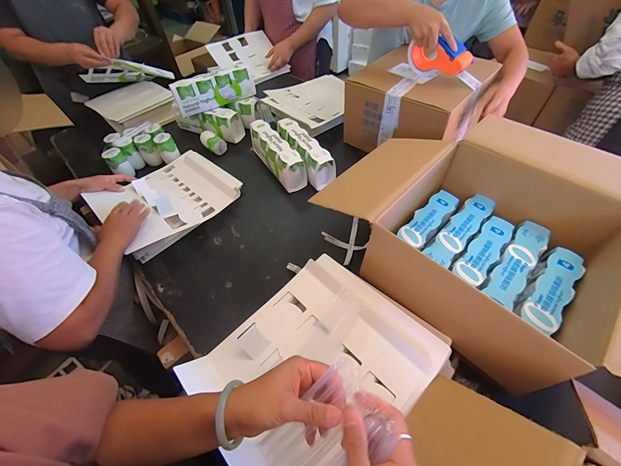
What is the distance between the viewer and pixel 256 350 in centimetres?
47.0

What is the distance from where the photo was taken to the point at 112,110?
1.15 m

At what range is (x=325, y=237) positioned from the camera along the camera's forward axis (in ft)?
2.29

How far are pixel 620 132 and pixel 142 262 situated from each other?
1513mm

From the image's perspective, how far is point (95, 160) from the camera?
1.05 metres

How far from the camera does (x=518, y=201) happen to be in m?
0.59

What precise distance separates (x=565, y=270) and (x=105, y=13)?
1.94m

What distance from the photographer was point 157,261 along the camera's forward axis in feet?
2.31

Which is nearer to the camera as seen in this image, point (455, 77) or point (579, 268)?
point (579, 268)

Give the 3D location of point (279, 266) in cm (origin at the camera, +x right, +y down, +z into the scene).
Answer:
(-7.5, 8.1, 67.4)

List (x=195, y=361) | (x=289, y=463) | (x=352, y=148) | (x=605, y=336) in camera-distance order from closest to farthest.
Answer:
(x=289, y=463) < (x=605, y=336) < (x=195, y=361) < (x=352, y=148)

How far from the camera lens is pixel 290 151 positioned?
790 mm

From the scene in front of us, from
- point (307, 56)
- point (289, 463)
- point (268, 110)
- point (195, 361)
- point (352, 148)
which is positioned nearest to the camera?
point (289, 463)

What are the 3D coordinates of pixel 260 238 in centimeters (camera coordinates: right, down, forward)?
(-13.2, 1.5, 73.0)

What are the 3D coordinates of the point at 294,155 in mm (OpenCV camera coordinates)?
(-44, -217, 778)

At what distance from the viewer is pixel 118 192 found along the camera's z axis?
770 millimetres

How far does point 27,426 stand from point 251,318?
303 mm

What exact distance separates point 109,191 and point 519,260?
0.99 m

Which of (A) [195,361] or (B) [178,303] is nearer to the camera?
(A) [195,361]

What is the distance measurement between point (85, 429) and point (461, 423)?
41.5 cm

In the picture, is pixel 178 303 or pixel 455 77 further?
pixel 455 77

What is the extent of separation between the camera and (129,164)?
34.87 inches

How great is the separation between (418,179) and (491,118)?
0.952ft
